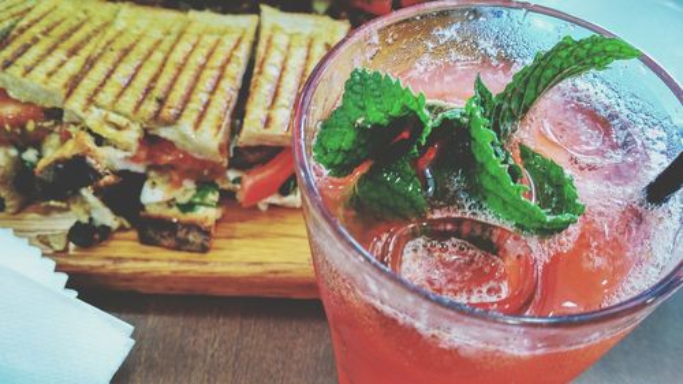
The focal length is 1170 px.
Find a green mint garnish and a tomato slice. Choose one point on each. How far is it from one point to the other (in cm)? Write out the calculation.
Green mint garnish: at (461, 140), depth ≈ 25.7 cm
Tomato slice: at (175, 159), depth ≈ 36.3 cm
Offset across the image ≈ 7.8 cm
Depth offset = 36.3 - 25.7 = 10.6 cm
Distance = √(offset across the image² + depth offset²) = √(7.8² + 10.6²) = 13.2 cm
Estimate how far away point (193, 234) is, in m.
0.354
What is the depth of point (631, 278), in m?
0.255
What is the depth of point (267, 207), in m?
0.371
